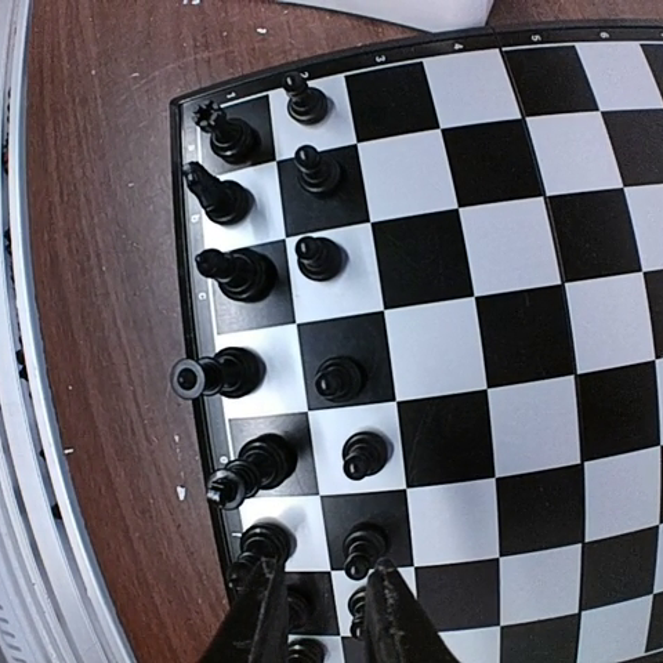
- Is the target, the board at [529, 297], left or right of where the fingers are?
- right
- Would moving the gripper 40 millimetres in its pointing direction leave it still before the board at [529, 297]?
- yes
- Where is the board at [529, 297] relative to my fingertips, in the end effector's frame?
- 70 millimetres right, 37 millimetres up and 78 millimetres forward
